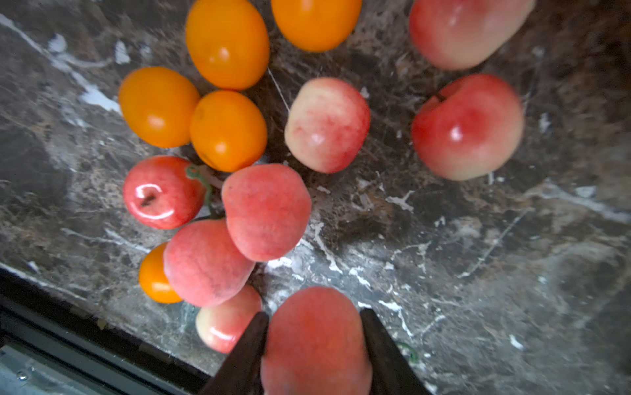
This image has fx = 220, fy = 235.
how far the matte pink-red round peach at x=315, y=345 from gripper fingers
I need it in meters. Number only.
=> 0.026
